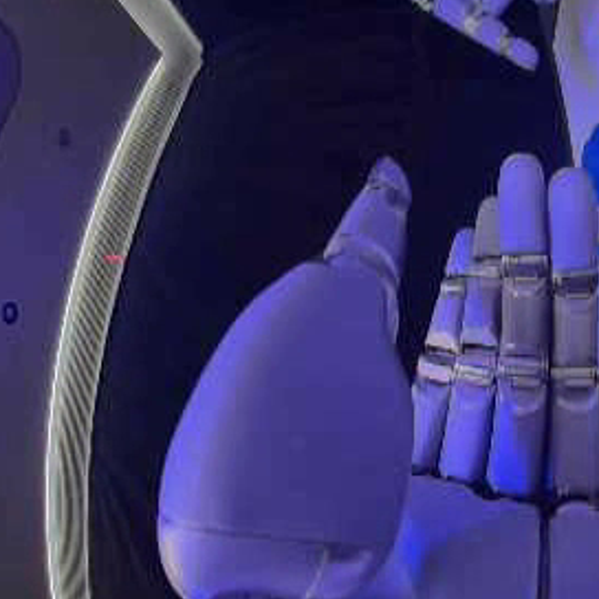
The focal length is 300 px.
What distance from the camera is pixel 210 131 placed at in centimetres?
121.3

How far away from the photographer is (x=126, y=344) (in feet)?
3.873

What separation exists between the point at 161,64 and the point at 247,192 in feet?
3.865

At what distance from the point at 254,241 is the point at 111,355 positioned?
2.831 ft

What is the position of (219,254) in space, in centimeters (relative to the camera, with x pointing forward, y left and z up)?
(96.7, 26.1, 11.3)

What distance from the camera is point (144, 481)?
0.961 m

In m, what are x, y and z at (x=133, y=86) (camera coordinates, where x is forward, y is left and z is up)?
(1.425, 0.971, 0.905)

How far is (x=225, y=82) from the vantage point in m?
1.247

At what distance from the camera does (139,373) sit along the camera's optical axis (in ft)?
3.562

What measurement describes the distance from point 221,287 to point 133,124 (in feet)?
3.520

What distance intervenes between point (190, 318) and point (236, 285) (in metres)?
0.214

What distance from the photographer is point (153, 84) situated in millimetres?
1477

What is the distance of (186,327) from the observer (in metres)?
0.981

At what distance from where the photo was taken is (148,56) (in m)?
1.475

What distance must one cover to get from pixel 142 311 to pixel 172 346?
0.275 meters

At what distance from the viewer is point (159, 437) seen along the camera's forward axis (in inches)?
37.57

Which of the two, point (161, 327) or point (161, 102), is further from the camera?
point (161, 102)

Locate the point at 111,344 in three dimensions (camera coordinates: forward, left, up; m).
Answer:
(1.263, 0.865, -0.157)

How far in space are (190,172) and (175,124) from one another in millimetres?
452
